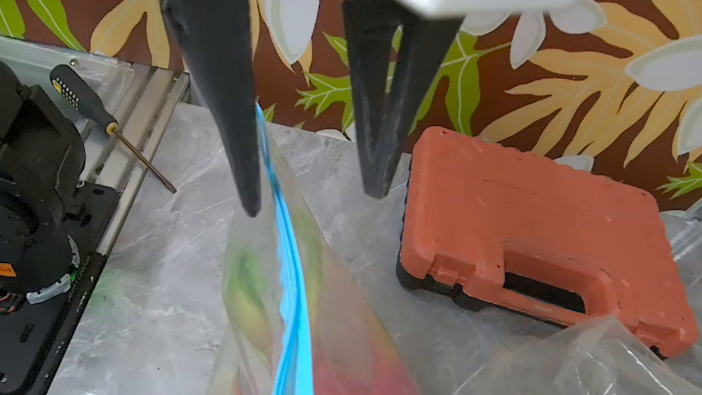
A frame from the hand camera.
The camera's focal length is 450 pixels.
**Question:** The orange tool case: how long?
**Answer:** 26.9 cm

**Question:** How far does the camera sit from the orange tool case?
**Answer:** 43.1 cm

